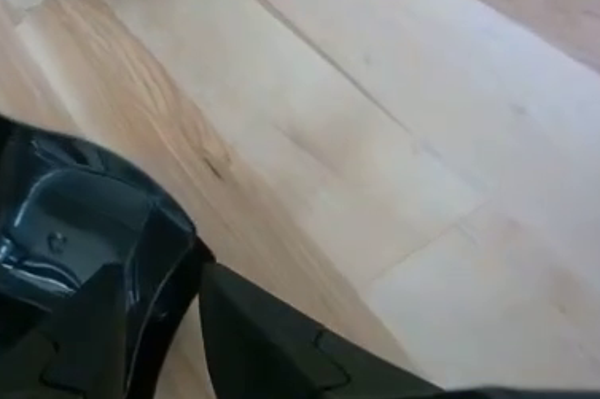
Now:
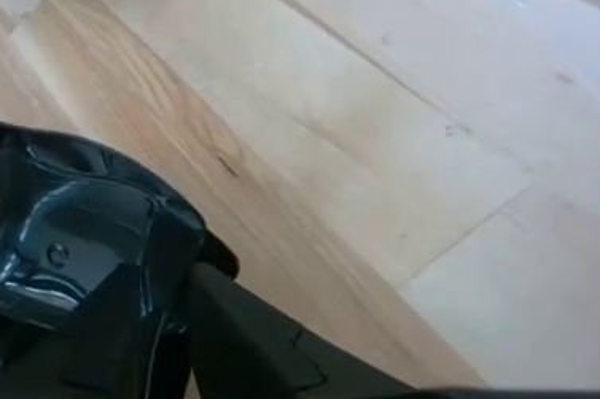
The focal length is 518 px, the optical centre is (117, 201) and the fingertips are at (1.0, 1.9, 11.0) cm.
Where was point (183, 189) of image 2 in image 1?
[171, 187]
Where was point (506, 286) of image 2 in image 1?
[456, 294]
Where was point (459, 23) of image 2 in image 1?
[433, 51]
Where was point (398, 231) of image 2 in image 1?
[364, 237]
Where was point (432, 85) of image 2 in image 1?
[403, 106]
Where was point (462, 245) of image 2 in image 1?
[420, 254]
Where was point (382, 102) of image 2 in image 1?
[358, 119]
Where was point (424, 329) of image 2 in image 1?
[379, 328]
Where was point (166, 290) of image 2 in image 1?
[153, 281]
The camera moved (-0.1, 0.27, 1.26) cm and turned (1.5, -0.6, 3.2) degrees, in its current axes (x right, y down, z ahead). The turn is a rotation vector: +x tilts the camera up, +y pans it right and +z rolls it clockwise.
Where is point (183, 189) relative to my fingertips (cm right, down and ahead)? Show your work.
In image 1: (171, 187)
Lens distortion: small
Without the rotation = (171, 187) rotated by (-1.5, 0.6, -3.2) degrees = (176, 197)
Disparity in y = 197 - 189 = 8 px, too small to triangulate
Depth by eye: about 17.6 cm
Right of the camera = (x - centre x) * depth / focal length = (183 - 117) * 17.6 / 518 = 2.2 cm
Down from the camera = (y - centre y) * depth / focal length = (189 - 201) * 17.6 / 518 = -0.4 cm
Offset = (right, down, depth) - fingertips = (2.2, -0.4, 17.6) - (1.0, 1.9, 11.0) = (1.2, -2.3, 6.6) cm
Would closing now pinch that exact spot? no
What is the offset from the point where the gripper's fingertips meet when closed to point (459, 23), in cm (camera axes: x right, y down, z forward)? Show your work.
In image 1: (433, 51)
Lens distortion: small
Without the rotation = (433, 51) rotated by (-1.5, 0.6, -3.2) degrees = (430, 47)
Disparity in x = 430 - 459 = -29 px
Pixels from centre = 430 - 117 = 313 px
Depth = (focal length * move right - pixels from centre * move ahead) / disparity = (518 * (-0.1) - 313 * 1.26) / (-29) = (-51.8 - 394.38) / (-29) = -446.18 / (-29) = 15.4 cm
Right of the camera: about 10.3 cm
Down from the camera: about -5.4 cm
Offset = (right, down, depth) - fingertips = (10.3, -5.4, 15.4) - (1.0, 1.9, 11.0) = (9.3, -7.3, 4.4) cm
Would closing now pinch that exact spot? no
